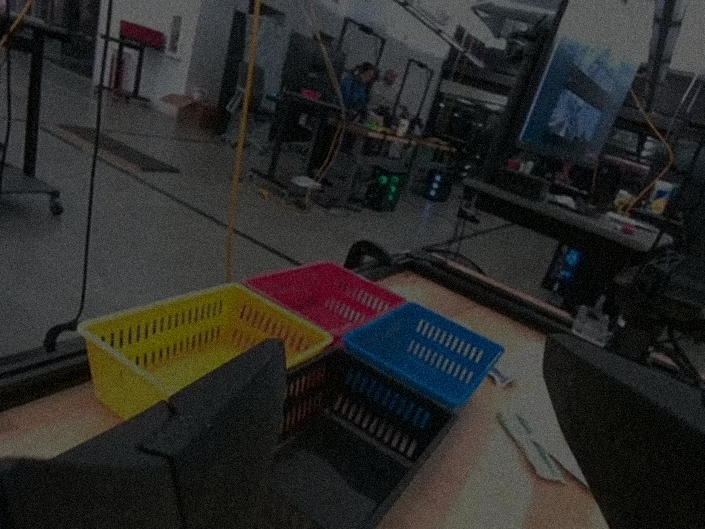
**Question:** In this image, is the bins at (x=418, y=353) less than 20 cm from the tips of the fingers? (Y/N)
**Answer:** N

